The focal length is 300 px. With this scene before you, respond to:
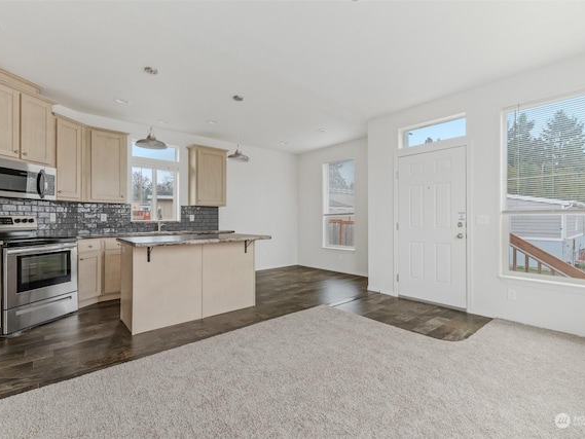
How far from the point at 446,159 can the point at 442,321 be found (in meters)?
2.05

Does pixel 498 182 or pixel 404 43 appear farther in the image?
pixel 498 182

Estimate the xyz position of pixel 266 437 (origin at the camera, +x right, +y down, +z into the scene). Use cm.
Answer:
(-14, 117, 160)

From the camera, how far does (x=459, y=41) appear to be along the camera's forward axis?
106 inches

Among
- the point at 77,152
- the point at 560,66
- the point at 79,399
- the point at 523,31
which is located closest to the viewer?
the point at 79,399

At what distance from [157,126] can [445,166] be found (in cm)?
473

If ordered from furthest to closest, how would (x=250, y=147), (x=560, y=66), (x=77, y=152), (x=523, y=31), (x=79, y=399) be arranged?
(x=250, y=147) → (x=77, y=152) → (x=560, y=66) → (x=523, y=31) → (x=79, y=399)

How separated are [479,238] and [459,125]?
58.7 inches

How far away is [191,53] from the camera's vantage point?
3.00 metres

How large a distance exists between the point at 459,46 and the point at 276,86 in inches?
79.2

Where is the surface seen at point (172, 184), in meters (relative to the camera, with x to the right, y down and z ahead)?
(-2.23, -0.65, 5.60)

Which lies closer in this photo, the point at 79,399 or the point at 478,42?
the point at 79,399

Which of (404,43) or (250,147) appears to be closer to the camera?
(404,43)

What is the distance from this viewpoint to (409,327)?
10.5 feet

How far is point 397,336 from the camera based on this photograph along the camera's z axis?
115 inches

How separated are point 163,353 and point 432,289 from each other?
3.36 meters

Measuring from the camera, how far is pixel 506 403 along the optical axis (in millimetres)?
1832

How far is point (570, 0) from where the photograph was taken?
216cm

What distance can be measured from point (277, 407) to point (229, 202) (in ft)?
16.1

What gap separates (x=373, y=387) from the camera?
6.71 feet

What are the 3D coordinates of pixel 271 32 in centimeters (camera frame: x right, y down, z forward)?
(-18, -164, 262)

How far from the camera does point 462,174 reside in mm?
3731

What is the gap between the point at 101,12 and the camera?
2437mm
